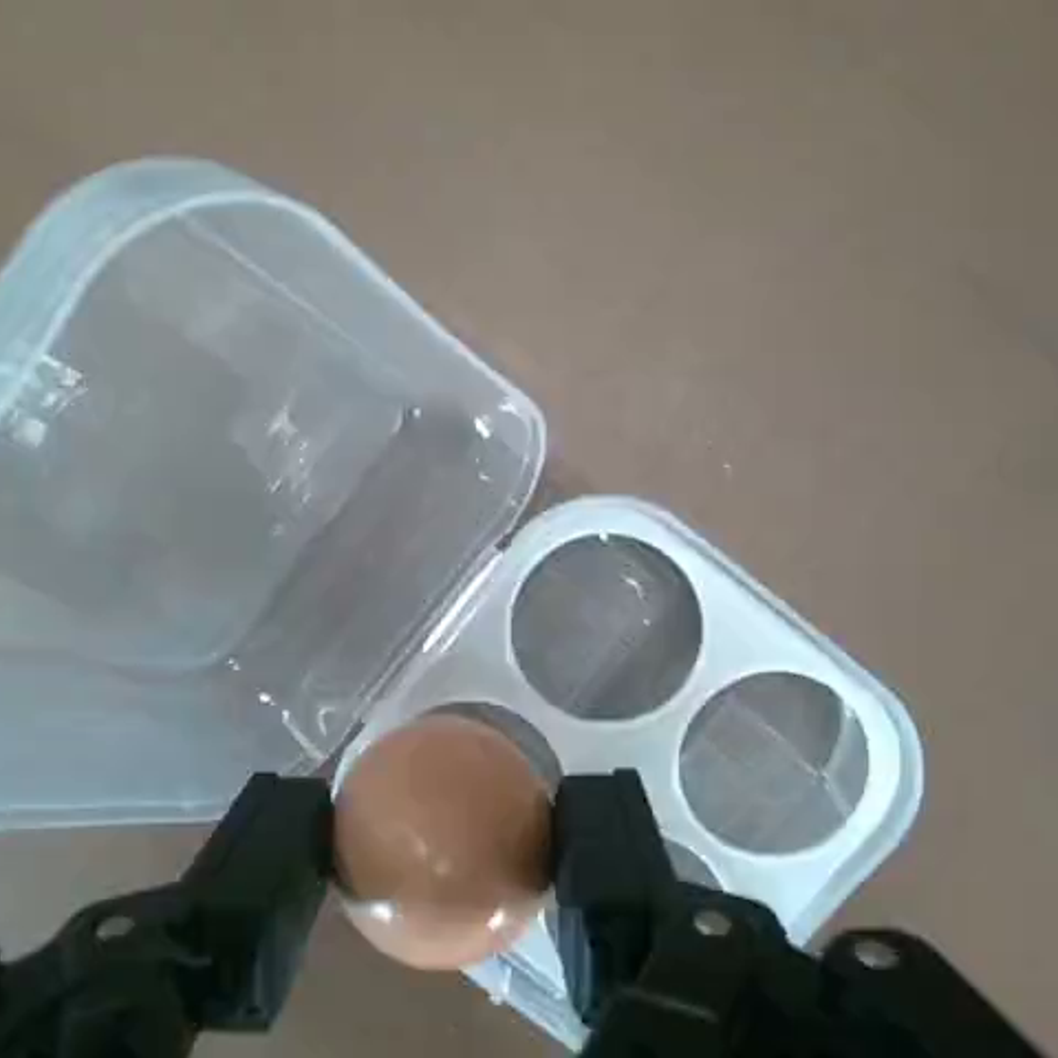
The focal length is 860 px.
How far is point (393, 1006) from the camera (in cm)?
22.3
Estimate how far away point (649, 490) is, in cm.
20.8
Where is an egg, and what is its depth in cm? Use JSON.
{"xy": [437, 843], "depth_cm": 12.6}
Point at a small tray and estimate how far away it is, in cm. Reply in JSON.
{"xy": [867, 728], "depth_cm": 18.0}
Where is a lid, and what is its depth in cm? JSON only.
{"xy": [166, 505], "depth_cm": 14.9}
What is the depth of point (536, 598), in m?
0.19
